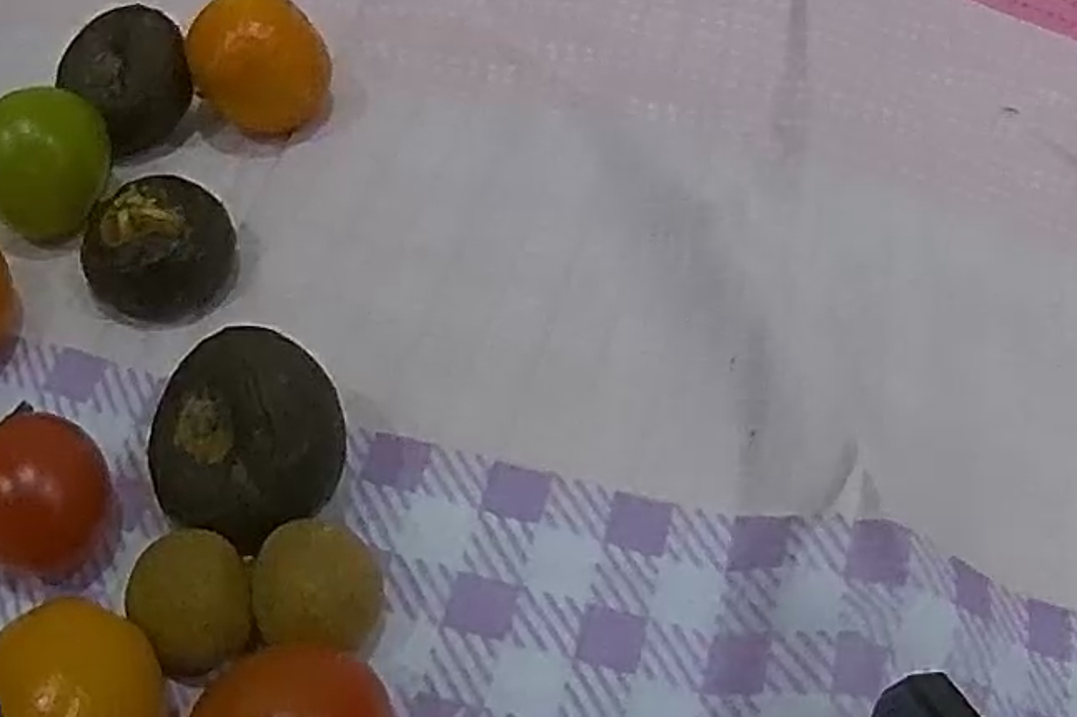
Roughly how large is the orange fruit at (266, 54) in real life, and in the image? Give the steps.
Physical span ≈ 3.3 cm
Edge pixels: (214, 107), (305, 16)
Span in the image = sqrt((305 - 214)^2 + (107 - 16)^2) = 129 px
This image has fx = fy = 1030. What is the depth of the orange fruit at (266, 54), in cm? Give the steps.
Distance = focal length * physical span / span in the image = 1030 * 3.3 / 129 = 26.3 cm
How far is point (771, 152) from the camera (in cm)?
26.7
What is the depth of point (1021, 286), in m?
0.24
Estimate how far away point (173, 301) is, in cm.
22.7
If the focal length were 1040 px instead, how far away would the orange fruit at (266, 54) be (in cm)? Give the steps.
Distance = focal length * physical span / span in the image = 1040 * 3.3 / 129 = 26.6 cm
